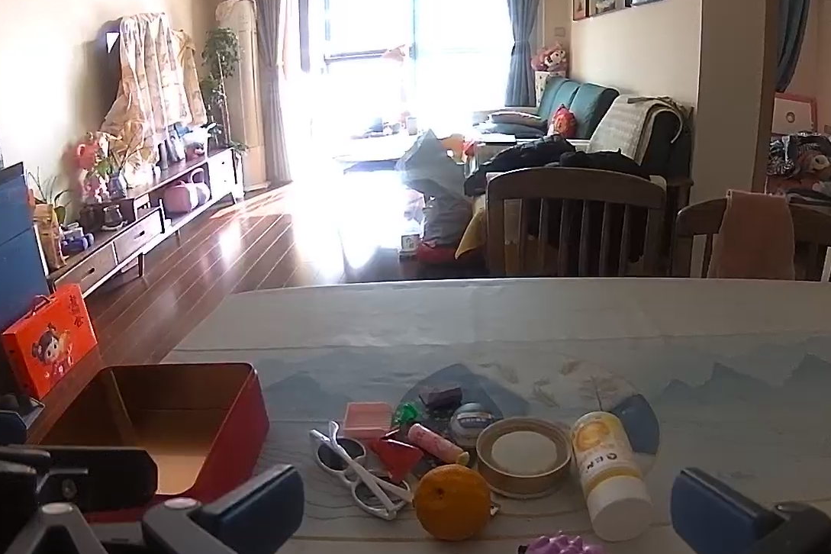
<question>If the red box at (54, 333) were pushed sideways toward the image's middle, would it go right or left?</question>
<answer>right</answer>
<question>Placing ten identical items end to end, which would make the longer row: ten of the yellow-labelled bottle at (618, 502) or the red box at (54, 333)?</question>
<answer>the red box</answer>
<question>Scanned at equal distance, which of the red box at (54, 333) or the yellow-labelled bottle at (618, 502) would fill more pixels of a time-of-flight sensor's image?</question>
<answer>the red box</answer>
